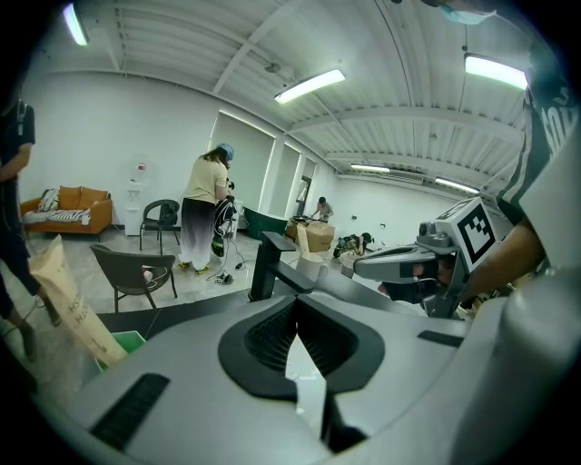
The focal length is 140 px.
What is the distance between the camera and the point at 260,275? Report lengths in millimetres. The point at 260,275 sits about 308mm away.
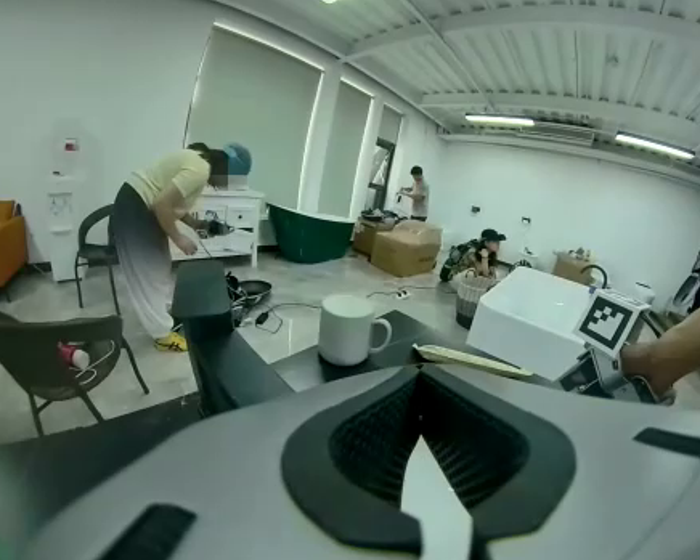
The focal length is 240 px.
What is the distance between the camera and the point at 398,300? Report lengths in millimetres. The point at 398,300 sits about 2370mm away.
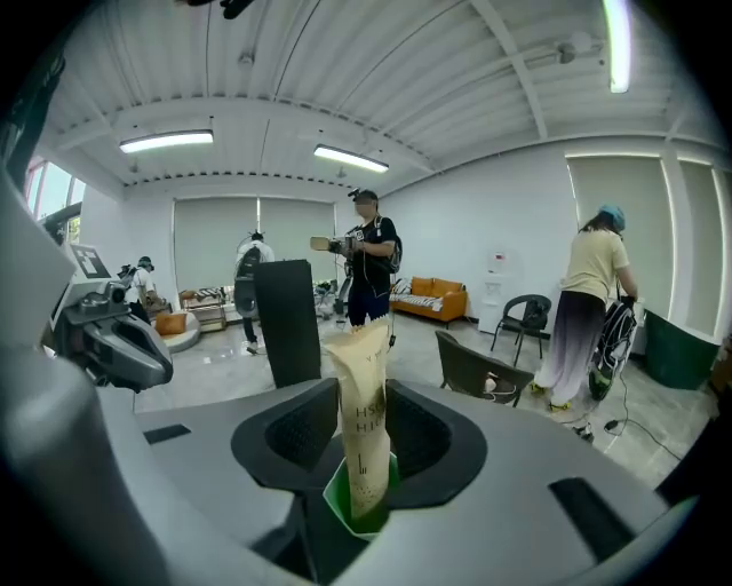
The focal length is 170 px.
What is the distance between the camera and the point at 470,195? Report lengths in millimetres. The point at 470,195 sits about 2297mm away.
